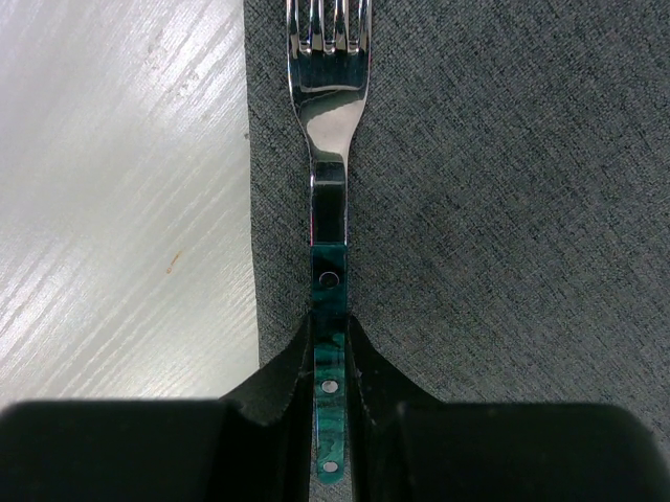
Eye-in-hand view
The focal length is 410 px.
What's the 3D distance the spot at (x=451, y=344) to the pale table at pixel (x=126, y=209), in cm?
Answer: 13.0 centimetres
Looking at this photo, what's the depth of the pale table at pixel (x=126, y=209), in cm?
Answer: 14.1 centimetres
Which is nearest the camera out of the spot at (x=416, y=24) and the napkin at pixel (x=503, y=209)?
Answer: the spot at (x=416, y=24)
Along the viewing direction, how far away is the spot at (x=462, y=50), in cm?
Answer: 11.8 centimetres
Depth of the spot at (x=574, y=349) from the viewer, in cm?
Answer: 16.1 centimetres
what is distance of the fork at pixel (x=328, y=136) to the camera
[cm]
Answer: 12.5 centimetres
